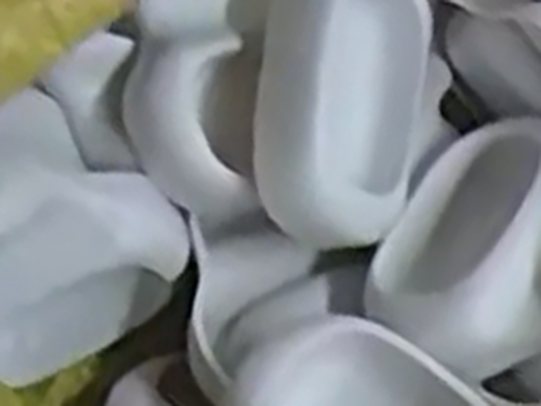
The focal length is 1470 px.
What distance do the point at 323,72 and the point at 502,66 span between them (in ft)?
0.15

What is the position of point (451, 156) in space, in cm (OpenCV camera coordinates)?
(3.9, -1.0, 31.9)

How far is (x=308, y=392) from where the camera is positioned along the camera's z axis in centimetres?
28.3

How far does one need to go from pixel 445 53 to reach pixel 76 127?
85 millimetres

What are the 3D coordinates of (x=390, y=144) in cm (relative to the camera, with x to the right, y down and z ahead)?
(2.5, -1.3, 31.2)

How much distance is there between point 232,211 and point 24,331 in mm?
56

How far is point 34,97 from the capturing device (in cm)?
31.3

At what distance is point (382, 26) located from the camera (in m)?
0.31

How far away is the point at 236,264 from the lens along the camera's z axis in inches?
12.70

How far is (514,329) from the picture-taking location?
28.4 centimetres

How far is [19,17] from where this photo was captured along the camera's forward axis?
216 mm

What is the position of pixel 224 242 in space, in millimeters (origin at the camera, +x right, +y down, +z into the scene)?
(-10, 9, 324)

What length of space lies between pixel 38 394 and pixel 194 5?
9.3 cm

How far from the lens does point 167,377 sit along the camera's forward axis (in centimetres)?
31.9

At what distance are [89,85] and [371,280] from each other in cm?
7.5

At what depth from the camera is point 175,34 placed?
1.038 ft

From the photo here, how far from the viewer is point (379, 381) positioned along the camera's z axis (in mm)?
286
